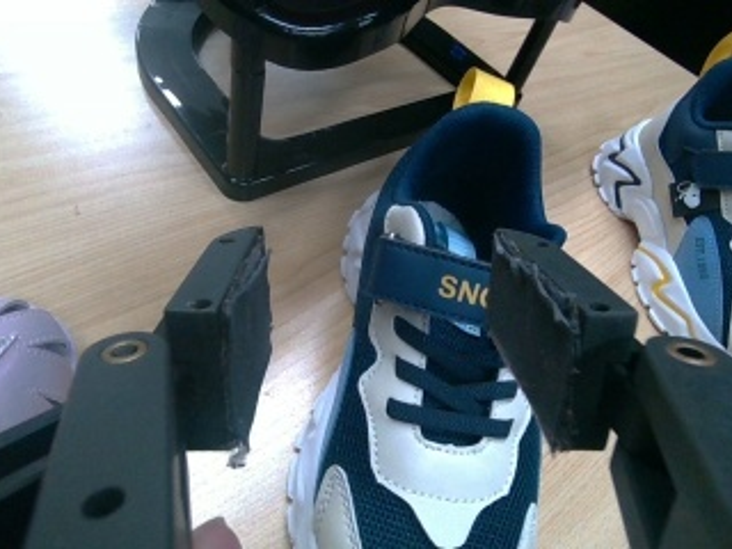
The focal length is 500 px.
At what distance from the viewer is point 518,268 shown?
9.7cm

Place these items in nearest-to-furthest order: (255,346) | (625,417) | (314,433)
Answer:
(625,417) → (255,346) → (314,433)

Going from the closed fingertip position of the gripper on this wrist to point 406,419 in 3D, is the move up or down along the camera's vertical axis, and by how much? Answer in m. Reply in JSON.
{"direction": "down", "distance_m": 0.045}

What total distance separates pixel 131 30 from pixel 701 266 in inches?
15.93

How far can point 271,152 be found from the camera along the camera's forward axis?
293 mm

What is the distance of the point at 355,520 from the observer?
155 millimetres

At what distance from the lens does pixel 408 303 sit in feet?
0.531

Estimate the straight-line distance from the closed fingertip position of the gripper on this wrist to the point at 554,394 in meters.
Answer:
0.043

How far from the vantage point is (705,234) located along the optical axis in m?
0.285

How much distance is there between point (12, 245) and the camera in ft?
0.748

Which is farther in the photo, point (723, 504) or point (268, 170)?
point (268, 170)

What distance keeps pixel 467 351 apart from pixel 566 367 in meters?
0.090

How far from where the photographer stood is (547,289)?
8.6cm

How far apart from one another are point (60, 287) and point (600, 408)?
0.228 m

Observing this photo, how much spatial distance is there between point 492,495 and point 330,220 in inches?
6.84

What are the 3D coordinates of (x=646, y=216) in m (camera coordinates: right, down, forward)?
(0.182, -0.038, 0.329)

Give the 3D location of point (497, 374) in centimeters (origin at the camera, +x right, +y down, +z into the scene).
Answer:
(4.5, 3.4, 17.2)

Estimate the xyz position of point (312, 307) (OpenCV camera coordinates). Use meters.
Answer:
(-0.027, 0.017, 0.250)

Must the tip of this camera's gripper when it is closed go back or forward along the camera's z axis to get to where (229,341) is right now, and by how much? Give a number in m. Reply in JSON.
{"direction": "back", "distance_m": 0.033}

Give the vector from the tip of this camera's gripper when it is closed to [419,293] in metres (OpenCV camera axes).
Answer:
(0.012, 0.004, 0.048)

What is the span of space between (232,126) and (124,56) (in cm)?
14.8

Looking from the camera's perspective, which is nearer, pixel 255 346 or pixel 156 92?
pixel 255 346

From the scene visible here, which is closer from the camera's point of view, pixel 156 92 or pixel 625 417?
pixel 625 417

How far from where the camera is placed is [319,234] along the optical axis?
11.04 inches

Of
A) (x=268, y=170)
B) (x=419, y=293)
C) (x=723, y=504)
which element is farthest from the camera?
(x=268, y=170)

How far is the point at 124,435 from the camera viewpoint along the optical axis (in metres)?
0.057
